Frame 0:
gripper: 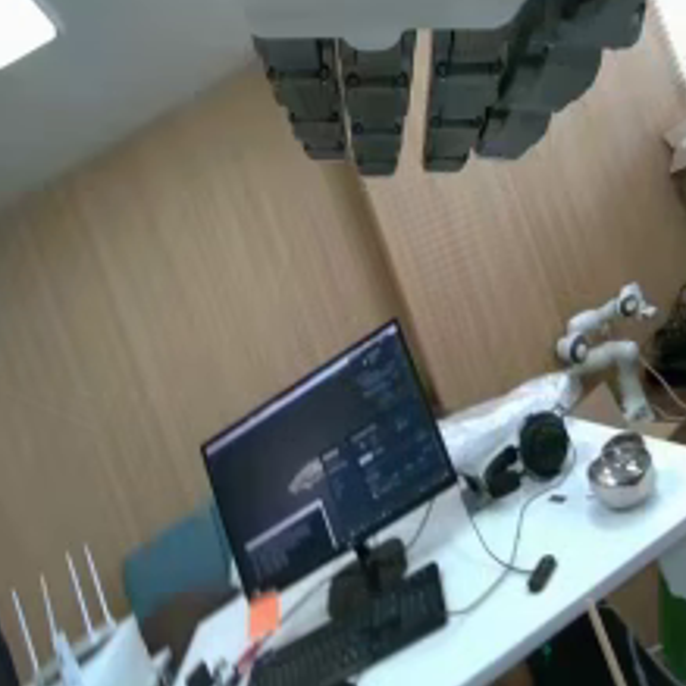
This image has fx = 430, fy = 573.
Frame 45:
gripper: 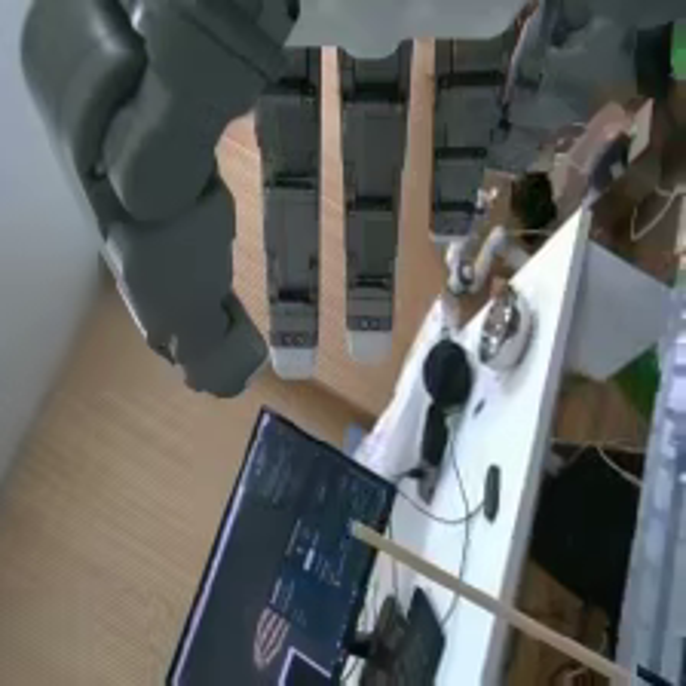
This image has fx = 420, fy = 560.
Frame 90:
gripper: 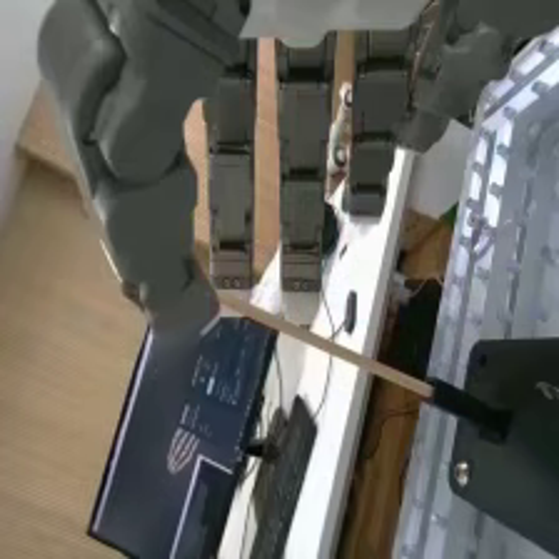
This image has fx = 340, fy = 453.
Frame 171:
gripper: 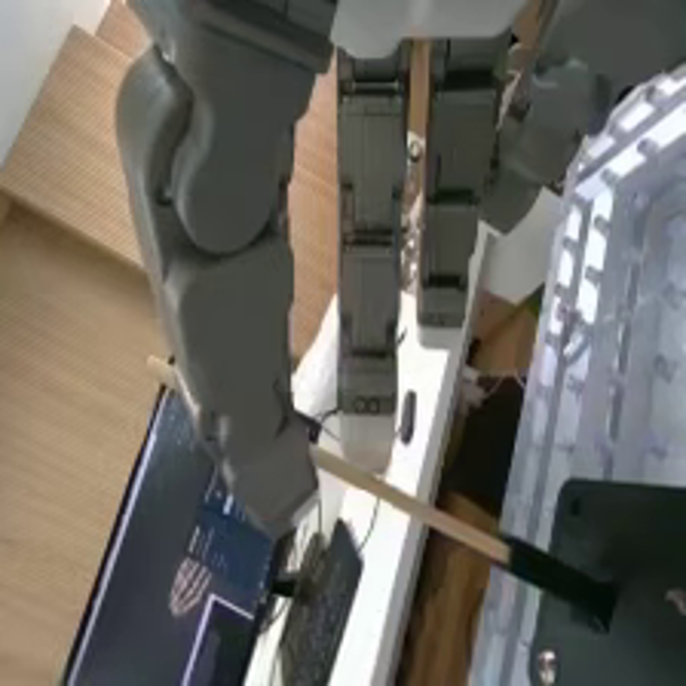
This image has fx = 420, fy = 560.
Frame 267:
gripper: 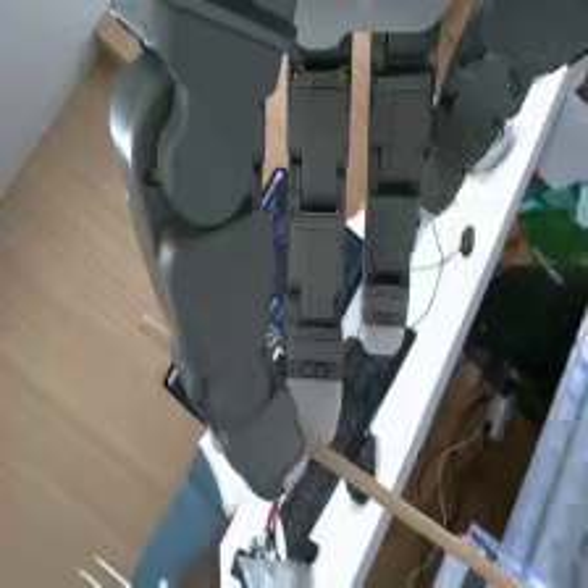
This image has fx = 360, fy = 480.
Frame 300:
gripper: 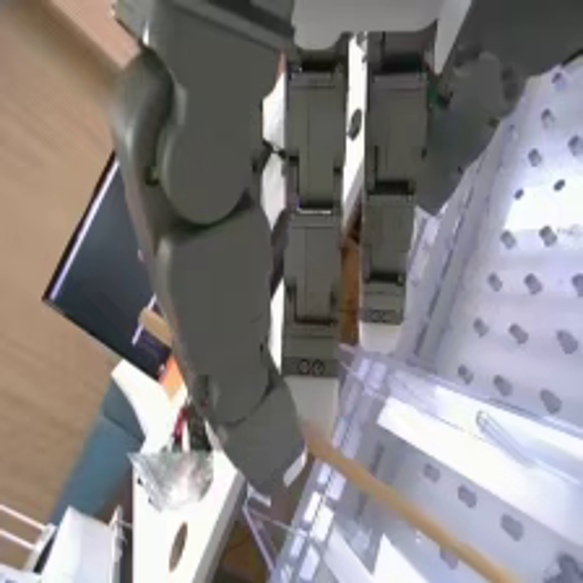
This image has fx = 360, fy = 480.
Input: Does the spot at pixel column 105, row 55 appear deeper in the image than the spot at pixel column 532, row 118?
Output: yes
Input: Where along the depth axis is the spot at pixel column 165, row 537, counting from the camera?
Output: About 2.2 ft from the camera.
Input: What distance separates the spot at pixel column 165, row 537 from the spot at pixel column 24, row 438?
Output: Roughly 6.8 ft.
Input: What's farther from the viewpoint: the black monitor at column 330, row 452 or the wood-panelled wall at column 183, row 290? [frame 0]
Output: The wood-panelled wall sits farther back.
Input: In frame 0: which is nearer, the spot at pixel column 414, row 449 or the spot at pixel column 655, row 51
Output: I'd say the spot at pixel column 414, row 449.
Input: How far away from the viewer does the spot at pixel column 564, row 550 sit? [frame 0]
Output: I'd say 2.5 ft.
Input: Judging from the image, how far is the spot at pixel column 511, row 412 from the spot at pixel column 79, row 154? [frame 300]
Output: That's roughly 8.5 ft.
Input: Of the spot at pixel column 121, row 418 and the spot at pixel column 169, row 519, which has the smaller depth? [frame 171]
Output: The spot at pixel column 169, row 519, I think.
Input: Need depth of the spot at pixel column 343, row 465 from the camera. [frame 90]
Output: I'd say 1.7 ft.
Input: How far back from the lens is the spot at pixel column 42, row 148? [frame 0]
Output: Close to 7.8 ft.
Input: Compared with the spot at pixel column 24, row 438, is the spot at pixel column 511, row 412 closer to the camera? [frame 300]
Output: yes
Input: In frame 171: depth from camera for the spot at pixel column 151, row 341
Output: That's 8.0 ft.
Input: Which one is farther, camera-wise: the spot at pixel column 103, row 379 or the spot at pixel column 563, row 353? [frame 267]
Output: The spot at pixel column 103, row 379 is further away.
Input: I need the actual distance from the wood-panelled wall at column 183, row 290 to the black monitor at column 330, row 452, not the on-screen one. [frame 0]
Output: Approximately 6.4 ft.
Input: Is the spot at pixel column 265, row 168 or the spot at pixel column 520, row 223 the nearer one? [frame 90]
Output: It looks like the spot at pixel column 520, row 223 is nearer.
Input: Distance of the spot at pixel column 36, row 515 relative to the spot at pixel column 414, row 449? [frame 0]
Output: roughly 8.8 ft
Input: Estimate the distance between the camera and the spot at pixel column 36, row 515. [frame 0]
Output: Looks like 8.6 ft.
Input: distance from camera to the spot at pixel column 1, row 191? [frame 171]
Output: Estimated at 7.4 ft.
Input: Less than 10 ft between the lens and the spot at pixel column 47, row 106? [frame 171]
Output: yes
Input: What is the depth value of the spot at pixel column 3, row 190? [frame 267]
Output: Estimated at 7.6 ft.
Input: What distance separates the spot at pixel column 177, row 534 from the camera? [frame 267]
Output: I'd say 7.4 ft.
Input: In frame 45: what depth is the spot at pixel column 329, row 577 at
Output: The depth is 2.8 ft.
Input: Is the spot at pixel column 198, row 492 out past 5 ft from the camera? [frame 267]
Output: yes
